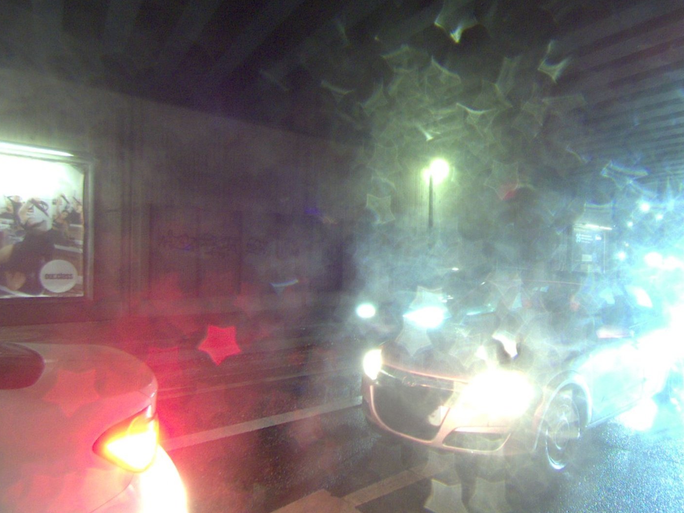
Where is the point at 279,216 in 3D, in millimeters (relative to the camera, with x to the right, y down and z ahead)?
(-1605, -1007, 12737)

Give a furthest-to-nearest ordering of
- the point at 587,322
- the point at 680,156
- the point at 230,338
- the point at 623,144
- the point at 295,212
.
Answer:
the point at 680,156
the point at 623,144
the point at 295,212
the point at 230,338
the point at 587,322

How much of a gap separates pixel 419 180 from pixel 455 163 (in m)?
3.48

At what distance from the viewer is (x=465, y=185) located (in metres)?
17.7

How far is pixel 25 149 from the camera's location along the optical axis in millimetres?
9372

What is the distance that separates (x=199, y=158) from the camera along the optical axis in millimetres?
11495

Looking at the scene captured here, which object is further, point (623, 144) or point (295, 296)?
point (623, 144)

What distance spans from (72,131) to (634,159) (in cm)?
1756

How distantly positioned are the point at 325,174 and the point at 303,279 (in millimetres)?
2908

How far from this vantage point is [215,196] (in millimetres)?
11738

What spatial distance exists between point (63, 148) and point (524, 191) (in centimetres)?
1692

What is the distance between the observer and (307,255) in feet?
44.0

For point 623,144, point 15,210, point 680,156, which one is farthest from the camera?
point 680,156

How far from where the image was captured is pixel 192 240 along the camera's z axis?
11.4 metres

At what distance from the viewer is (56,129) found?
974cm

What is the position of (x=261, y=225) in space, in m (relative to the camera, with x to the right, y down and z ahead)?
(-2.03, -0.74, 12.50)

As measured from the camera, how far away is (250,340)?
335 inches

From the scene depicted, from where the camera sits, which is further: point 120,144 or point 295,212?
point 295,212

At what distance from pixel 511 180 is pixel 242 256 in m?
12.5

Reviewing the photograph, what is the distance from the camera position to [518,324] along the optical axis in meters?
5.28

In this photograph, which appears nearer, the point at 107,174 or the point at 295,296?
the point at 107,174

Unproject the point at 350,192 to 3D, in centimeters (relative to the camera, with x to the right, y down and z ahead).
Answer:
(26, -182, 1432)

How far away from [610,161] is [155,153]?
15792 millimetres
